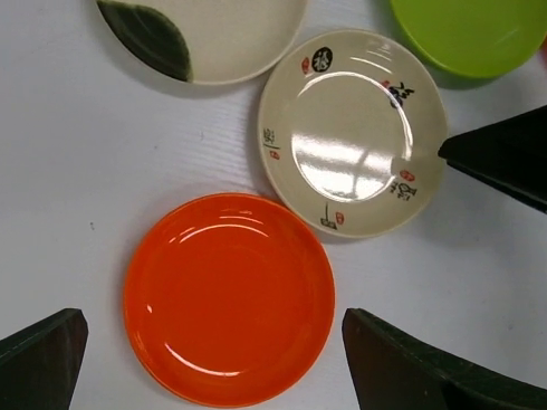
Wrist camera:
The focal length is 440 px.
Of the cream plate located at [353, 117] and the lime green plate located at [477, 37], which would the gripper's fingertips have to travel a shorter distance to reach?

the cream plate

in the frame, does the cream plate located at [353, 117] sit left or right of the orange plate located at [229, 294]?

right

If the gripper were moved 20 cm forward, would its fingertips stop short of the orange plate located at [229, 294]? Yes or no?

no

